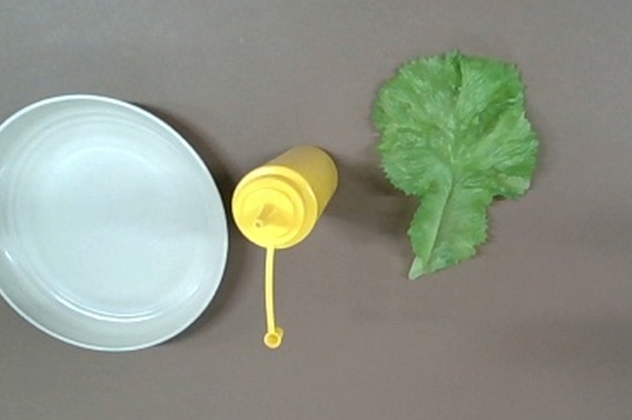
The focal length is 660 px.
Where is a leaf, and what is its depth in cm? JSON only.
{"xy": [457, 133], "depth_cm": 47.9}
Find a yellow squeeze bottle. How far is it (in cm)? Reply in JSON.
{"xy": [278, 203], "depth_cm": 35.7}
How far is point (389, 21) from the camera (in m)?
0.47
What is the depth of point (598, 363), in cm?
53.6
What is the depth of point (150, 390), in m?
0.56
